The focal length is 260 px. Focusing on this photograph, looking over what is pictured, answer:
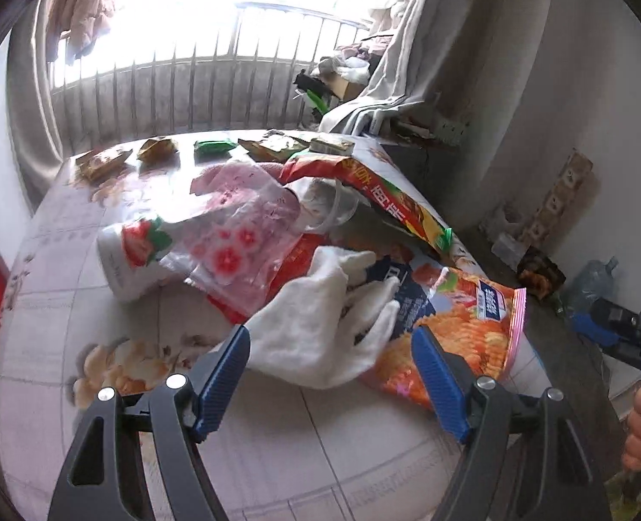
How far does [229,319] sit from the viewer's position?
0.202 metres

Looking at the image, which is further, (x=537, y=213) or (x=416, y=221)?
(x=537, y=213)

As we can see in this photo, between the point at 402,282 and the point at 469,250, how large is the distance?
121.7cm

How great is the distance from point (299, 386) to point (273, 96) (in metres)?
2.105

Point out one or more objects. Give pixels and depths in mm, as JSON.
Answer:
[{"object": "white strawberry-print bottle", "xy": [130, 258], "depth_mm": 154}, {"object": "table", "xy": [285, 468], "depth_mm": 130}]

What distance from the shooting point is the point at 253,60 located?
4.808ft

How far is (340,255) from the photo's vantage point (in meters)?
0.212

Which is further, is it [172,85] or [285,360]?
[172,85]

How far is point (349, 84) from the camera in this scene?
120.0 cm

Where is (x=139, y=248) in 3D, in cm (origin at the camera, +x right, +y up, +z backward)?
(-13.2, 0.9, -15.9)

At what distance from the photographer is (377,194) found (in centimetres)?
24.3

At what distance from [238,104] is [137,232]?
1.978m

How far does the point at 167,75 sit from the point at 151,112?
0.970 ft

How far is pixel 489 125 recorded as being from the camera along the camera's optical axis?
98.7 cm

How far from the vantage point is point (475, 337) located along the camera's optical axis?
7.23 inches

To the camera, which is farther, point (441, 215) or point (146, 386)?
point (441, 215)

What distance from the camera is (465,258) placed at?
32.9 centimetres

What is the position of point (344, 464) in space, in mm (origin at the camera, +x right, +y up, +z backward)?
(15, -136, -138)
